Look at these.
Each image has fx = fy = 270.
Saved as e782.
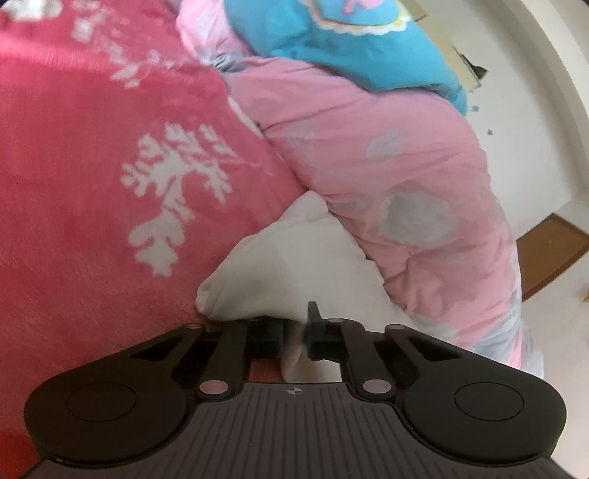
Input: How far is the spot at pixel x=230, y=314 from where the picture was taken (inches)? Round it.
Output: 5 in
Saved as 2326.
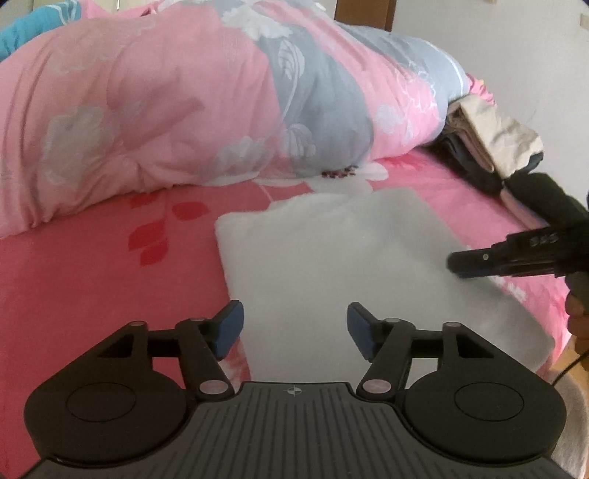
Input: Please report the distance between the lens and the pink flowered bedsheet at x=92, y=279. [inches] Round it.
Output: 8 in
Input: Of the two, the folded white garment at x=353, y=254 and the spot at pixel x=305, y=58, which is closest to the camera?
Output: the folded white garment at x=353, y=254
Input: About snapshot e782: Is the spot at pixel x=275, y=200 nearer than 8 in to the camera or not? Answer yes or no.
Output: no
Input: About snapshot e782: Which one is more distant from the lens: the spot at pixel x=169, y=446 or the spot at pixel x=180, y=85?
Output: the spot at pixel x=180, y=85
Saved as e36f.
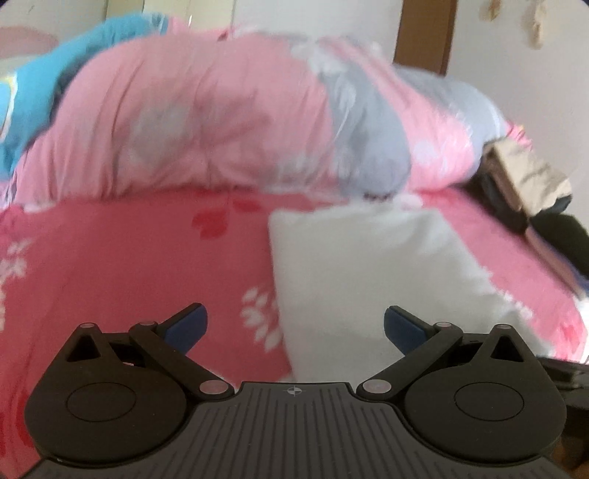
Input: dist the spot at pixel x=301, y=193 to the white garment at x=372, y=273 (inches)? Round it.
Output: 9 in
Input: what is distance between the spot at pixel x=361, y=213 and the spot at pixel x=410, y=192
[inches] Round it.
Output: 9 in
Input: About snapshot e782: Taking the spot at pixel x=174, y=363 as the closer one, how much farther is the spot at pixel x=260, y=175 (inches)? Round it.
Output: 8 in
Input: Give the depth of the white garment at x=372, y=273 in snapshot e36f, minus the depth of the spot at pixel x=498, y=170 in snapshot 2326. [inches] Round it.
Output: -7 in
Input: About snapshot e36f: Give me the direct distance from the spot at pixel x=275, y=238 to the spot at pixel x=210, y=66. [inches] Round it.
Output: 9 in
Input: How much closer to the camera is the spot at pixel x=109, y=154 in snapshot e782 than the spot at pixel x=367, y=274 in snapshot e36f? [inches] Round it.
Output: 5 in
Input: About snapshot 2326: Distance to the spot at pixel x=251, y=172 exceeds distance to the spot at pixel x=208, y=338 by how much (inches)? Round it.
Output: 11 in
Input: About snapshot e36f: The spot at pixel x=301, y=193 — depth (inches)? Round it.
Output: 18 in
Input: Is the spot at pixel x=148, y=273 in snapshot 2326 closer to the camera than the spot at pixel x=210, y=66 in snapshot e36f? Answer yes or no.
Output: yes
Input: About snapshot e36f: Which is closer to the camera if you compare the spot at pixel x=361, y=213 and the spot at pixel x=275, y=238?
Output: the spot at pixel x=275, y=238
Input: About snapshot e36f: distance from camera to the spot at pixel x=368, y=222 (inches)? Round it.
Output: 13 in
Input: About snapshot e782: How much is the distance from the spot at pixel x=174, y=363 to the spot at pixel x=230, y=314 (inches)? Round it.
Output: 2 in
